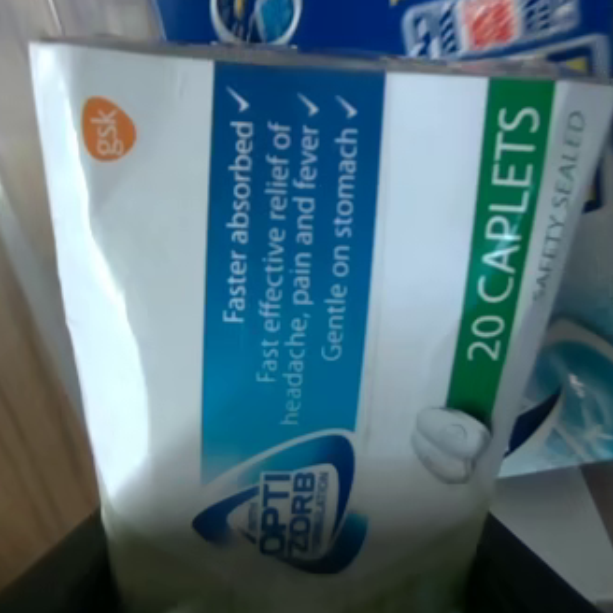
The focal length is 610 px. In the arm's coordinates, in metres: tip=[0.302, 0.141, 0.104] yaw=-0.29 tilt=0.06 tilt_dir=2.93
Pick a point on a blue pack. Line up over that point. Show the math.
Blue pack: at (391, 15)
Going straight down, the gripper lands at: (315, 269)
Offset right in the picture ≈ 0.016 m
Offset up in the picture ≈ 0.074 m
Picture right, in the arm's axes = (cos(yaw), sin(yaw)) = (cos(-0.29), sin(-0.29)) = (0.958, -0.286)
Picture up, in the arm's axes = (-sin(yaw), cos(yaw)) = (0.286, 0.958)
Move = offset right × picture right + offset up × picture up = 0.016 × (0.958, -0.286) + 0.074 × (0.286, 0.958) = (0.036, 0.066) m
Target = tip + move = (0.302, 0.141) + (0.036, 0.066) = (0.338, 0.207) m
Length of the move = √(0.036² + 0.066²) = 0.075 m
Lined up before moving (within 0.02 m)? 0.075 ≥ 0.02, so no
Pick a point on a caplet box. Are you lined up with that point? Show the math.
Caplet box: at (316, 294)
Going straight down, the gripper lands at: (315, 269)
Offset right in the picture ≈ 0.003 m
Offset up in the picture ≈ 0.048 m (as if seen from straight overhead; perspective puts the point's pixel below the landing spot)
Picture right, in the arm's axes = (cos(yaw), sin(yaw)) = (cos(-0.29), sin(-0.29)) = (0.958, -0.286)
Picture up, in the arm's axes = (-sin(yaw), cos(yaw)) = (0.286, 0.958)
Move = offset right × picture right + offset up × picture up = 0.003 × (0.958, -0.286) + 0.048 × (0.286, 0.958) = (0.017, 0.045) m
Target = tip + move = (0.302, 0.141) + (0.017, 0.045) = (0.319, 0.186) m
Length of the move = √(0.017² + 0.045²) = 0.048 m
Lined up (within 0.02 m)? 0.048 ≥ 0.02, so no
